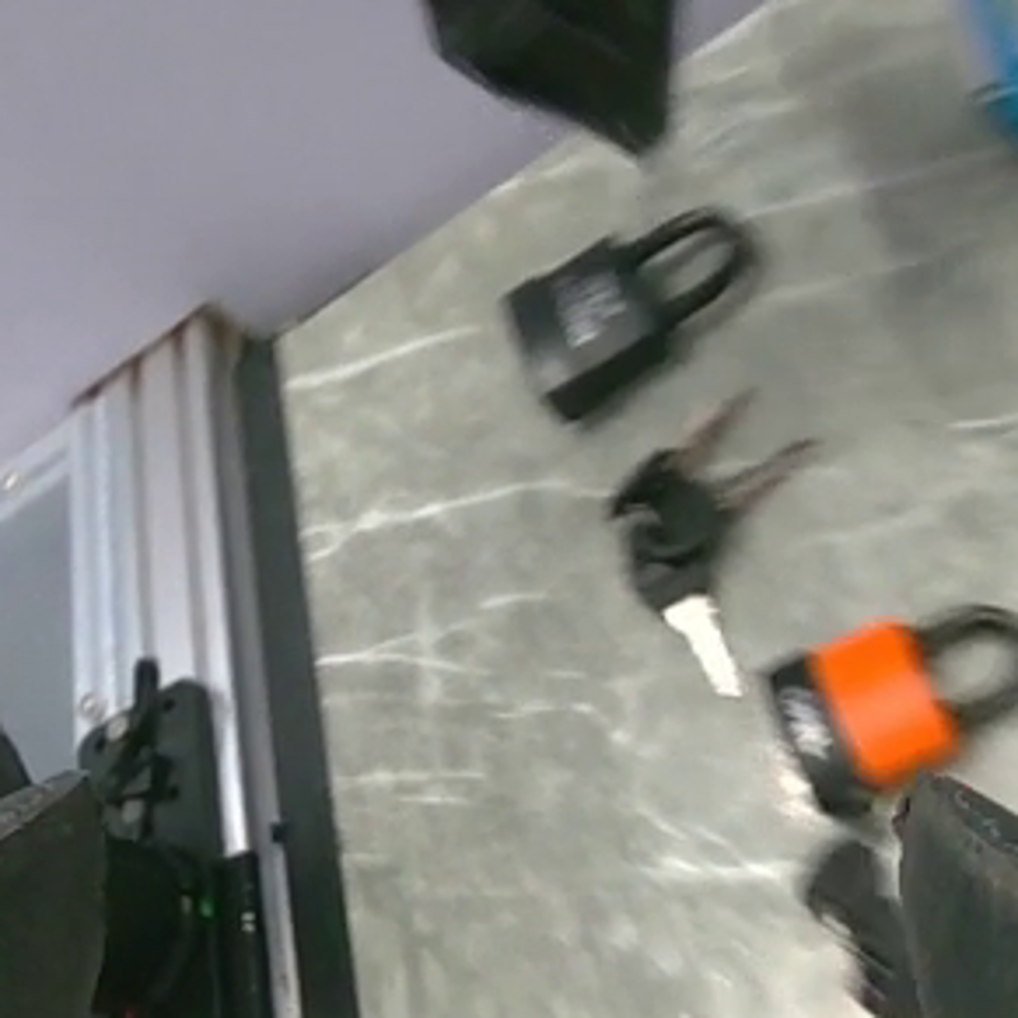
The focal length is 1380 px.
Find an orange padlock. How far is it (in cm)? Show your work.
Pixel: (862, 715)
Opposite edges: (879, 623), (948, 761)
Apparent span = √((948 - 879)² + (761 - 623)²) = 154 px
Real span ≈ 4.2 cm
Depth = focal length · real span / apparent span = 1380 · 4.2 / 154 = 37.6 cm
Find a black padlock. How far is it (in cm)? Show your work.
Pixel: (599, 327)
Opposite edges: (527, 364), (753, 246)
Apparent span = √((753 - 527)² + (364 - 246)²) = 255 px
Real span ≈ 9.0 cm
Depth = focal length · real span / apparent span = 1380 · 9.0 / 255 = 48.7 cm
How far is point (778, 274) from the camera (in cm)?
47.4
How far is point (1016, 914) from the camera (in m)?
0.113
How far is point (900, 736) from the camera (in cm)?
36.9
